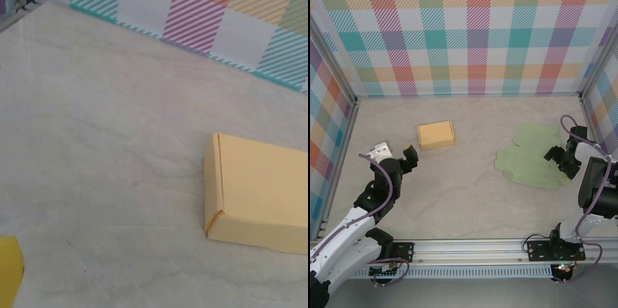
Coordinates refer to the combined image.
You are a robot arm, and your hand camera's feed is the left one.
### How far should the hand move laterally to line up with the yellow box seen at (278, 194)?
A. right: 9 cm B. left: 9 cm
A. right: 9 cm

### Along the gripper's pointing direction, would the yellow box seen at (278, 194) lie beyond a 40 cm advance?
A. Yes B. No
B. No

